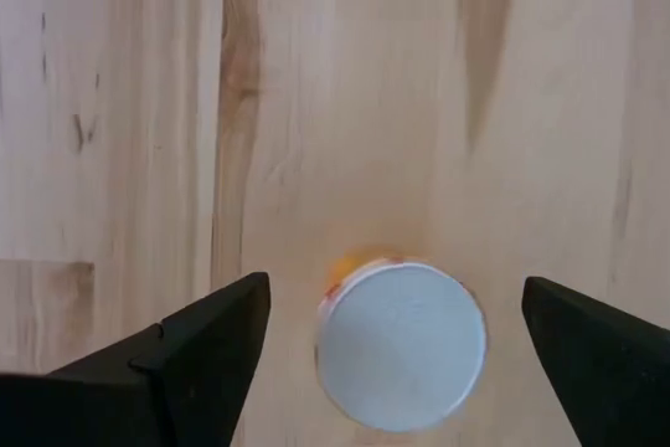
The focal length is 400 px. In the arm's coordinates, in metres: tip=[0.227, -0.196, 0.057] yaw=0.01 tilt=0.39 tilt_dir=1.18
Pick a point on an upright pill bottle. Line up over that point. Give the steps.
Upright pill bottle: at (400, 344)
Going straight down, the gripper lands at: (403, 297)
Gap right in the image ≈ -0.002 m
Gap up in the image ≈ -0.012 m
Image right, in the arm's axes = (cos(yaw), sin(yaw)) = (cos(0.01), sin(0.01)) = (1.000, 0.010)
Image up, in the arm's axes = (-sin(yaw), cos(yaw)) = (-0.010, 1.000)
Move = gap right · image right + gap up · image up = -0.002 · (1.000, 0.010) + (-0.012) · (-0.010, 1.000) = (-0.002, -0.012) m
Target = tip + move = (0.227, -0.196) + (-0.002, -0.012) = (0.225, -0.208) m
Length of the move = √((-0.002)² + (-0.012)²) = 0.012 m
Lined up before moving (within 0.02 m)? 0.012 < 0.02, so yes
